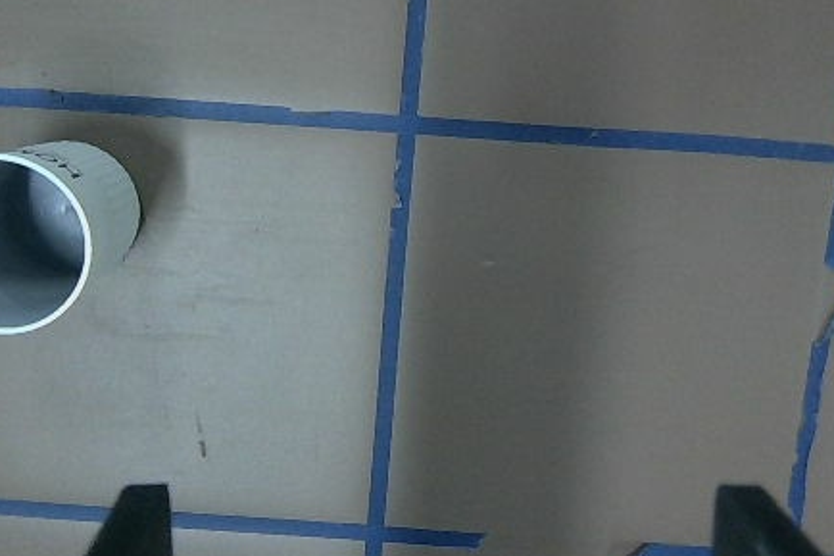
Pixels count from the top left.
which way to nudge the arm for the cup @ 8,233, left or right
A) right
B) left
B
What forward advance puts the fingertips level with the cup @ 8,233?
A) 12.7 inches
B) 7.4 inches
A
